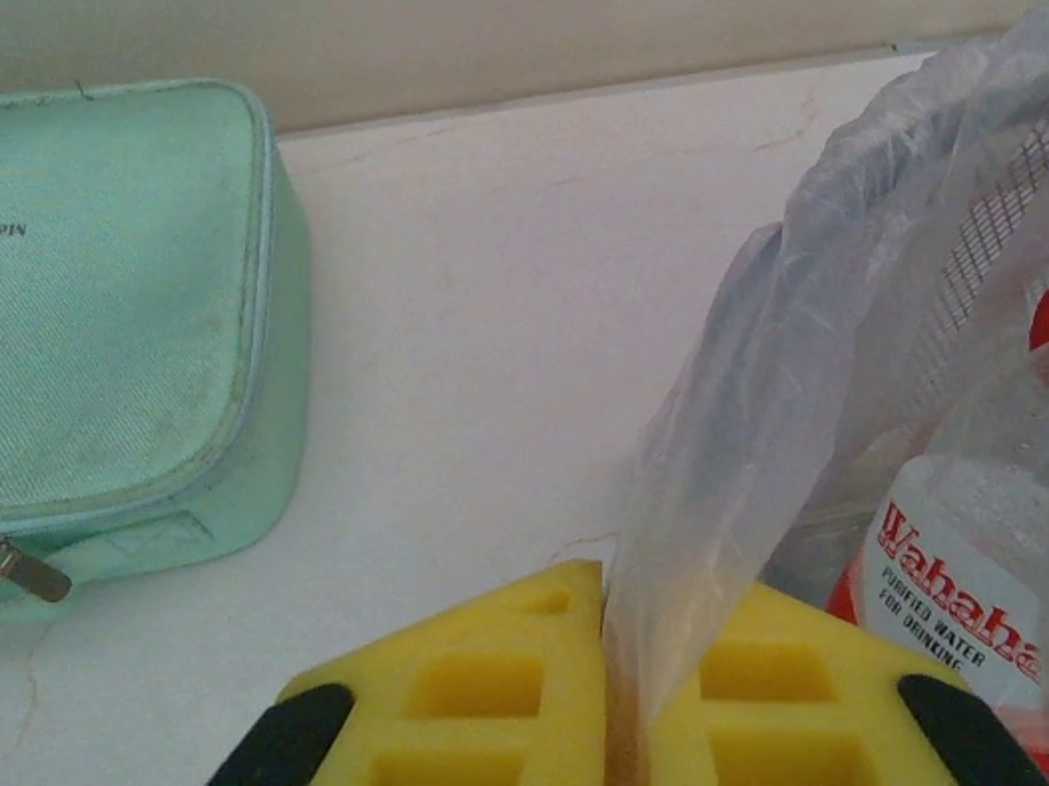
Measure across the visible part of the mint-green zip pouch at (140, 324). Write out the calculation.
Actual size ≈ 22.9 cm
Edges: (140, 86), (140, 571)
Apparent size = 571 - 86 = 485 px
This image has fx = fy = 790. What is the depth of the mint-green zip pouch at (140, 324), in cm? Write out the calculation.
Depth = focal length × actual size / apparent size = 790 × 22.9 / 485 = 37.3 cm
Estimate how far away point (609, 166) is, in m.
0.499
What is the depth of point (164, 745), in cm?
31.3
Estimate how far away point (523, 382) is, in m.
0.413
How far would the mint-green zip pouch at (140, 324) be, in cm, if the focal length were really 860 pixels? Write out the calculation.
Depth = focal length × actual size / apparent size = 860 × 22.9 / 485 = 40.6 cm
